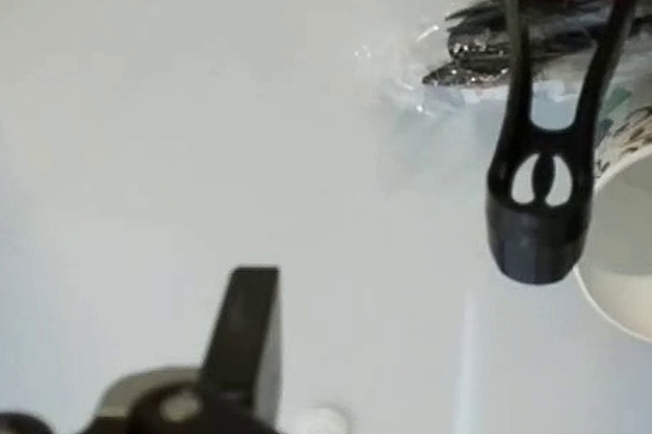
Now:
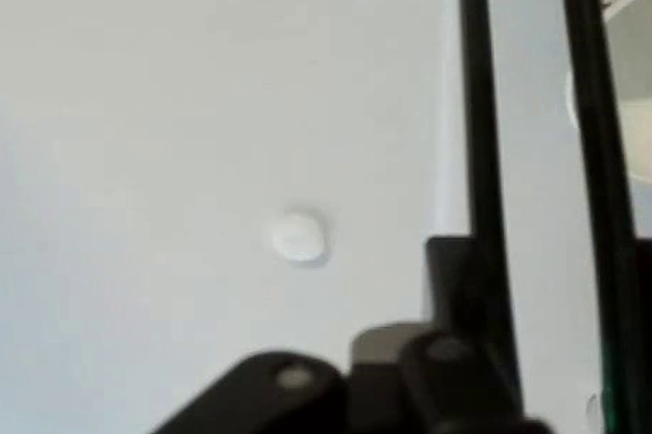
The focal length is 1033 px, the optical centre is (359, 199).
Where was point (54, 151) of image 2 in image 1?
[110, 331]
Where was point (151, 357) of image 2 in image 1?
out of view
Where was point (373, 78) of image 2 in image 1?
[405, 273]
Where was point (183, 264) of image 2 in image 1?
out of view
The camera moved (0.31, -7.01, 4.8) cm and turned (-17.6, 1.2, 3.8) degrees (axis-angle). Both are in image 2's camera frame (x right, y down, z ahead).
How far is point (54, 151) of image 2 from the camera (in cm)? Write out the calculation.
Same point in image 1: (110, 331)
Lens distortion: small
With the camera's turn undone = (110, 331) rotated by (17.6, -1.2, -3.8) degrees = (84, 28)
Shift in y = 28 − 151 = -123 px
Pixels from centre = 28 − 199 = -171 px
Depth = (focal length × move down − pixels from centre × move ahead) ÷ shift = (1033 × (-7.01) − (-171) × 4.8) ÷ (-123) = (-7241.33 − (-820.8)) ÷ (-123) = -6420.53 ÷ (-123) = 52.2 cm
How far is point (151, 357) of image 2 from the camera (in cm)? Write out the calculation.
Same point in image 1: out of view, so can't triangulate
Depth ≈ 65.3 cm
